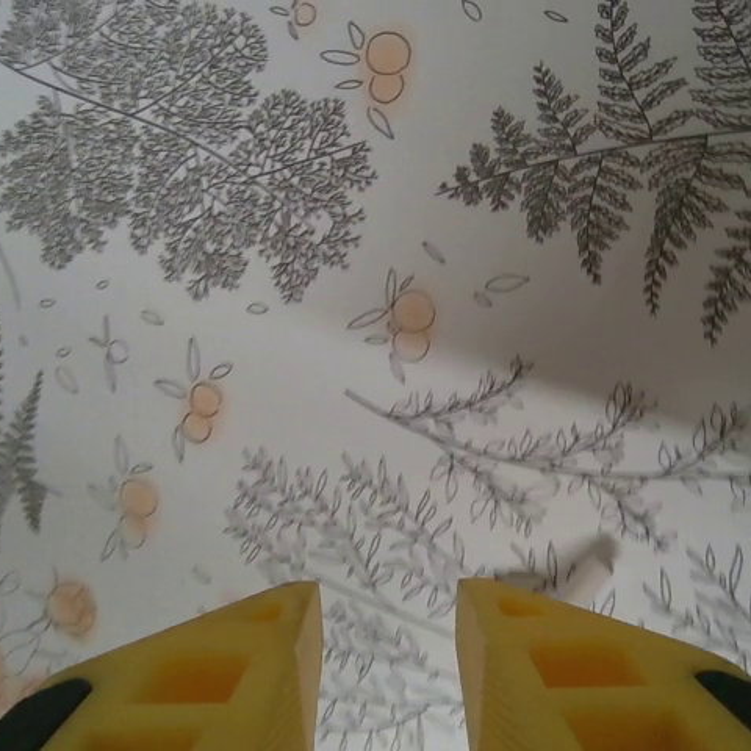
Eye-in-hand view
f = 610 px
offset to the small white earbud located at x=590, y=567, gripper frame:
Right 0.044 m, down 0.022 m, forward 0.032 m.
